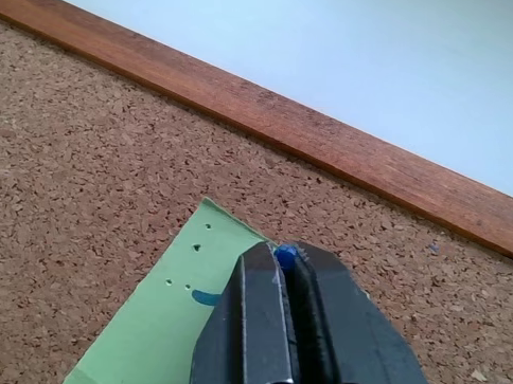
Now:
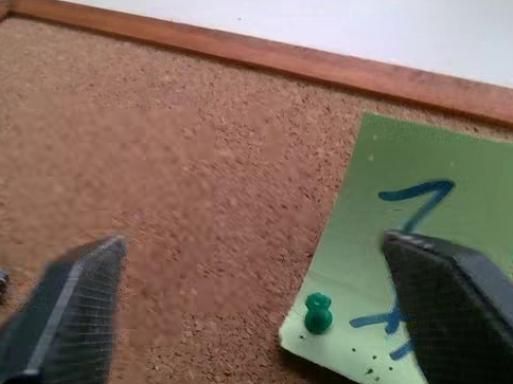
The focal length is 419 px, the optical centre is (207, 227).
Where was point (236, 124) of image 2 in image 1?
[30, 131]
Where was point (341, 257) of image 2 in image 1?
[116, 349]
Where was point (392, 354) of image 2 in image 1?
out of view
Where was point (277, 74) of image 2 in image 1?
[101, 67]
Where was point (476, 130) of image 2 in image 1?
[318, 182]
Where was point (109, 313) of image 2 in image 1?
on the gripper
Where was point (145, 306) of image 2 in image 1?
out of view
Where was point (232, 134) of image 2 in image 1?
[20, 146]
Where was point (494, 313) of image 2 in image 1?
on the gripper
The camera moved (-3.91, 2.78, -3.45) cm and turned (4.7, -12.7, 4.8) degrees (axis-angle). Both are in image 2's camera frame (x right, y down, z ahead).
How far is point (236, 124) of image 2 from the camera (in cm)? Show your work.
Same point in image 1: (30, 131)
Lens distortion: small
Corrected for the turn = (30, 131) rotated by (-4.7, 12.7, -4.8) degrees = (128, 182)
Parallax in x = 128 - 236 = -108 px
Pixels from centre = 128 - 207 = -79 px
Depth = (focal length × move right - pixels from centre × move ahead) / parallax = (419 × (-3.91) - (-79) × (-3.45)) / (-108) = (-1638.29 - 272.55) / (-108) = -1910.84 / (-108) = 17.7 cm
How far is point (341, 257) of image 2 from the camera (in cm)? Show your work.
Same point in image 1: (116, 349)
Lens distortion: small
Corrected for the turn = (116, 349) rotated by (-4.7, 12.7, -4.8) degrees = (221, 388)
Parallax in y = 388 - 257 = 131 px
Pixels from centre = 388 - 227 = 161 px
Depth = (focal length × move down - pixels from centre × move ahead) / parallax = (419 × 2.78 - 161 × (-3.45)) / 131 = (1164.82 - (-555.45)) / 131 = 1720.27 / 131 = 13.1 cm
